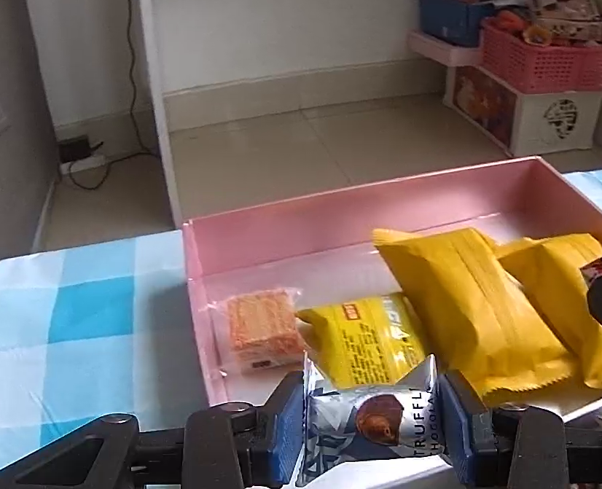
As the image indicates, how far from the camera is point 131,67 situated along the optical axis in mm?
980

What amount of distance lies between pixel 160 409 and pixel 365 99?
1.175 meters

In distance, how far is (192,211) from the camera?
0.975 metres

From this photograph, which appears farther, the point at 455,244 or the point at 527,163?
the point at 527,163

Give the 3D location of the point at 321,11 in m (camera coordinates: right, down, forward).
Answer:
(0.034, -0.538, 1.178)

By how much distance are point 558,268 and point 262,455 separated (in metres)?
0.230

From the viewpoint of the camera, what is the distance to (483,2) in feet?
3.360

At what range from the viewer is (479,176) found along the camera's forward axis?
0.357m

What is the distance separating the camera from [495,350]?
0.241m

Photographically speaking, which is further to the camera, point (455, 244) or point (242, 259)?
point (242, 259)

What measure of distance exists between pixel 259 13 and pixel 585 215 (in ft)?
3.289

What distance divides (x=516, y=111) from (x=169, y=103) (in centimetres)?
76.5

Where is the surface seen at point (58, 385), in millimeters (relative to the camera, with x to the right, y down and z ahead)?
(-138, 77, 277)

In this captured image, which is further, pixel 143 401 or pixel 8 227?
pixel 8 227

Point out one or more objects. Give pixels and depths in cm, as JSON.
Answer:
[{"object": "silver truffle chocolate", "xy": [371, 416], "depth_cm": 13.2}, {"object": "pink box", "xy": [349, 216], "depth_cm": 34.8}]

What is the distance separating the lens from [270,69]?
1.239 m

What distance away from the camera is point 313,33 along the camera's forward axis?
1207mm

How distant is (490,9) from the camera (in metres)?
1.029
